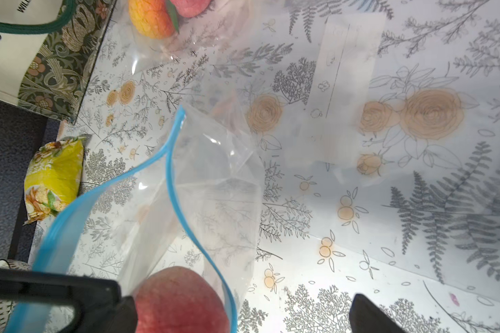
### Is a rightward move of the peach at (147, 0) required to bring it in line with the stationary gripper?
yes

### Where the peach at (147, 0) currently is, that's where the green leaf at (172, 11) should go; what's the move in the camera's left/right, up/down and forward/back directions? I need it in millimeters.
31 to the left, then 10 up, then 6 back

